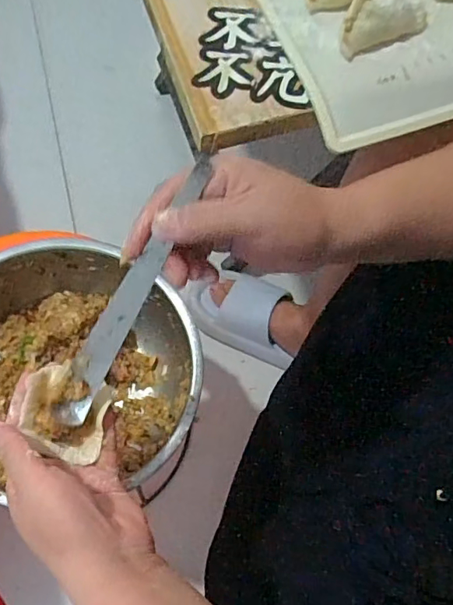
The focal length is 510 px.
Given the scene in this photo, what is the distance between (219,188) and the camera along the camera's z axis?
29.6cm

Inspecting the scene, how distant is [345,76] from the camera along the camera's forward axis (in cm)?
35.2

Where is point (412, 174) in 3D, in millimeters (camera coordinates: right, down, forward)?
(107, -71, 336)

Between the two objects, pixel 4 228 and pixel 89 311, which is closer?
pixel 89 311

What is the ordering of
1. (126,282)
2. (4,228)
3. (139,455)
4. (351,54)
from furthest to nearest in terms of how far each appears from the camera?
1. (4,228)
2. (139,455)
3. (351,54)
4. (126,282)

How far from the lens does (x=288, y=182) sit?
1.020 ft

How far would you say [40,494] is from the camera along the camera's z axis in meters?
0.252

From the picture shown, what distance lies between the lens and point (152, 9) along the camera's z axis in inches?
14.45

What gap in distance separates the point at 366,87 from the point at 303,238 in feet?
0.374

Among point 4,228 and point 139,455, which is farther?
point 4,228

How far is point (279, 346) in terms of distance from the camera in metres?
0.795

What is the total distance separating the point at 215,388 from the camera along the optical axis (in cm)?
78.9

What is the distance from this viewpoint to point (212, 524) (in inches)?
28.43

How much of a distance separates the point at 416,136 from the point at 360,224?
8.2 cm

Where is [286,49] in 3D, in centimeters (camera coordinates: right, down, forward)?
(3.4, -15.3, 35.9)

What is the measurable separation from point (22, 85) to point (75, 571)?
1.086m

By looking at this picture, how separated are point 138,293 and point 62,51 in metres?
0.941

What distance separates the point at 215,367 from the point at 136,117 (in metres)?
0.604

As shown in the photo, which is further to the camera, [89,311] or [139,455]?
[89,311]

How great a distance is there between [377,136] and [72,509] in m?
0.287

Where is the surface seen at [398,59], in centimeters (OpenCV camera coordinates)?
(10.3, -14.5, 36.2)

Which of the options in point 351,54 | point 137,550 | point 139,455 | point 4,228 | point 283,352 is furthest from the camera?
point 4,228

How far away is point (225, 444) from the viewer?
77.2 cm
